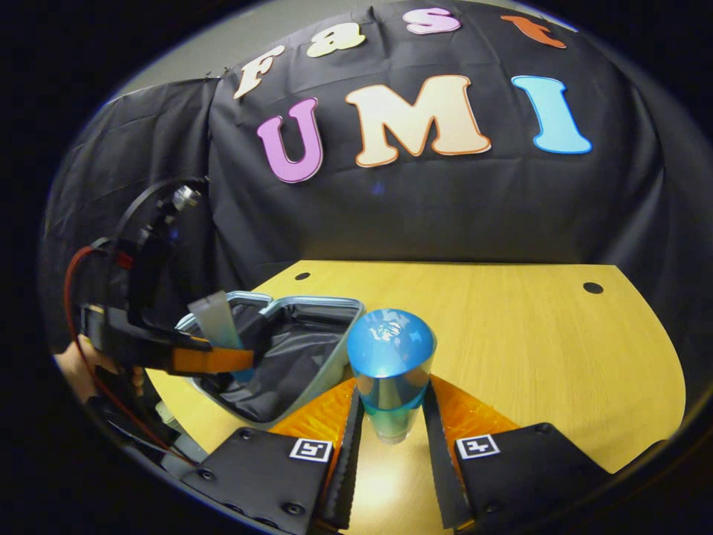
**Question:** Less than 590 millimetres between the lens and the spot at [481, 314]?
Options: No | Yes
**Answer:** Yes

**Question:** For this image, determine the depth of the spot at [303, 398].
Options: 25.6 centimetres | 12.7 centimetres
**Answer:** 25.6 centimetres

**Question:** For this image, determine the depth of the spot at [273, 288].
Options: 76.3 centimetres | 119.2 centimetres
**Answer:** 76.3 centimetres

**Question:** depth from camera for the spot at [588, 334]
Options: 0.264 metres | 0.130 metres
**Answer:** 0.264 metres

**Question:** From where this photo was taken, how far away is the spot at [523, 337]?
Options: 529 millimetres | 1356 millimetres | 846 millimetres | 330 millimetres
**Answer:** 330 millimetres

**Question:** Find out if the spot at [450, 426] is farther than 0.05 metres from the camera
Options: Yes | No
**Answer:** Yes

